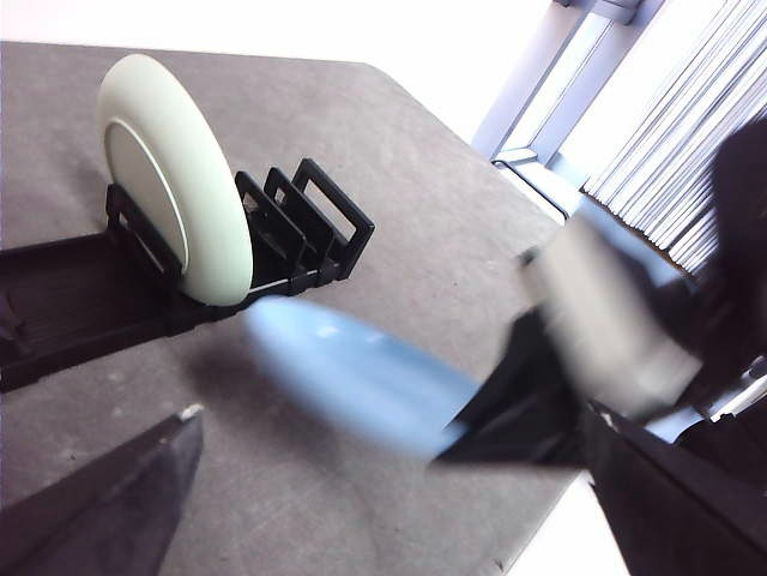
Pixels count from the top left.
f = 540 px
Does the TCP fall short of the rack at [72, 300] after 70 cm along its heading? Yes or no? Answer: No.
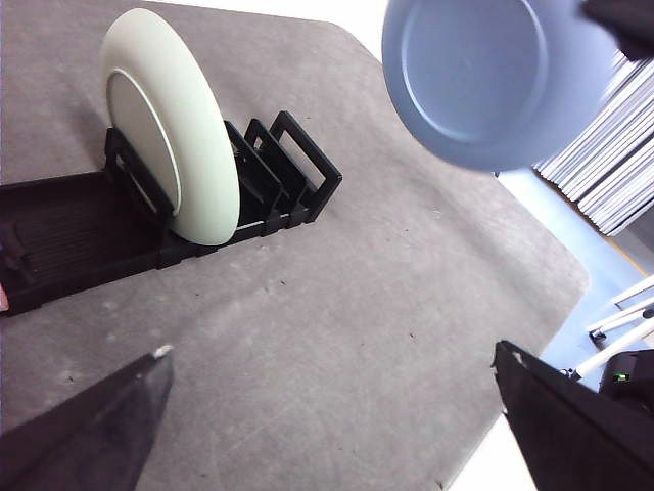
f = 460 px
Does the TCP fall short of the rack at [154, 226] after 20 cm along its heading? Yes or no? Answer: Yes.
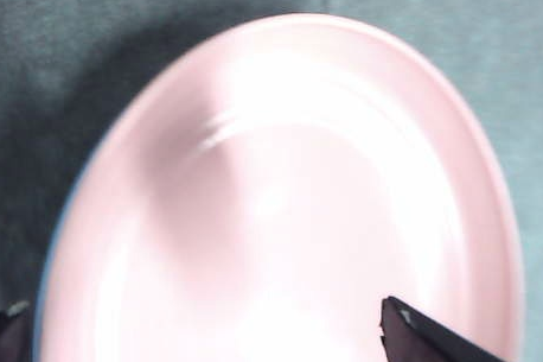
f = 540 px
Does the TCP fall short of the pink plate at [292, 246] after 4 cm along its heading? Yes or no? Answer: Yes.
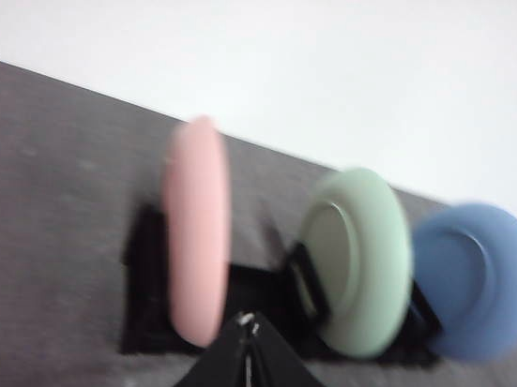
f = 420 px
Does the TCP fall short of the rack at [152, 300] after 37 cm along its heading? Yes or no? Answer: No.
